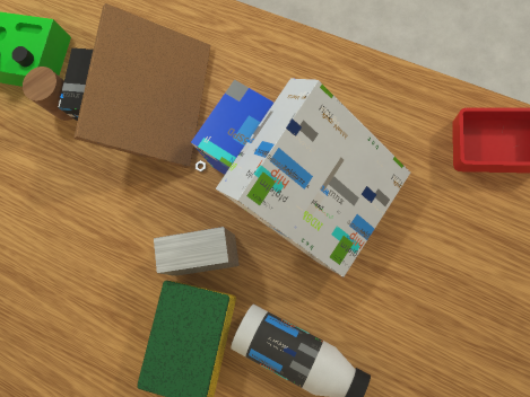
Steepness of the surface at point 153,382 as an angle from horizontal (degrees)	0
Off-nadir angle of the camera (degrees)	13
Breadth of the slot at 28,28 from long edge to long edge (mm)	10
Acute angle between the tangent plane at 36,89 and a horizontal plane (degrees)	0
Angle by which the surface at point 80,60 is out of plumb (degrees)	90
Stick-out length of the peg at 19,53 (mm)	13
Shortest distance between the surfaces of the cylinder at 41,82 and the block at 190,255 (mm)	183
